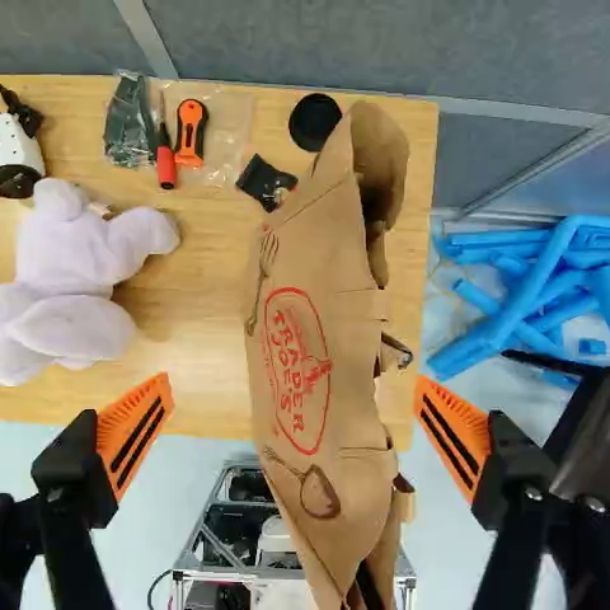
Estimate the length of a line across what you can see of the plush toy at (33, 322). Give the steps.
Physical size ≈ 24.9 cm
Opposite edges: (3, 384), (90, 208)
Size in the image = √((90 − 3)² + (384 − 208)²) = 196 px
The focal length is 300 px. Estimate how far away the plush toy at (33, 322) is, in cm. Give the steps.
Depth = focal length × physical size / size in the image = 300 × 24.9 / 196 = 38.1 cm
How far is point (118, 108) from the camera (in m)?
0.489
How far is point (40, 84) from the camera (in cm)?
50.1
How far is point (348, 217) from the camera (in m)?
0.208
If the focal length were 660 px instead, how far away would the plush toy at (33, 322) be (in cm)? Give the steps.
Depth = focal length × physical size / size in the image = 660 × 24.9 / 196 = 83.8 cm
